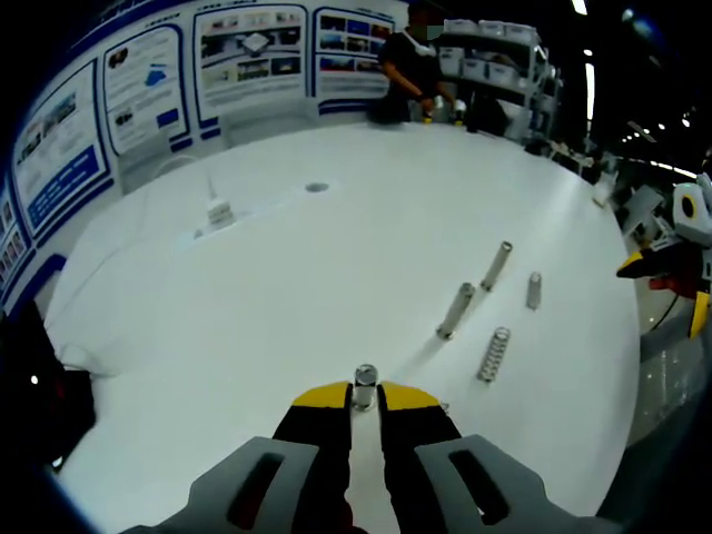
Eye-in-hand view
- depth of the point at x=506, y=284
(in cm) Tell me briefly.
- The point at x=506, y=284 has a depth from the camera of 23.4 centimetres.
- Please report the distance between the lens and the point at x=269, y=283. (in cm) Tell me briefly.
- The estimated depth of the point at x=269, y=283 from the camera is 22.6 centimetres.
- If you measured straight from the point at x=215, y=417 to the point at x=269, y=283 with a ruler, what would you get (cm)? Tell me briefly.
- The straight-line distance between the point at x=215, y=417 and the point at x=269, y=283 is 14.0 centimetres.
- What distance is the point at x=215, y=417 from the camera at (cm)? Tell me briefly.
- Seen from the camera, the point at x=215, y=417 lies at a depth of 12.7 centimetres.
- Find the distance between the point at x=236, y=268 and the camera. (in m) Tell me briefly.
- Measured from the camera, the point at x=236, y=268 is 0.240 metres away.
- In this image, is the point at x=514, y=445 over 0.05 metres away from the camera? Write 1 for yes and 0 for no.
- 1
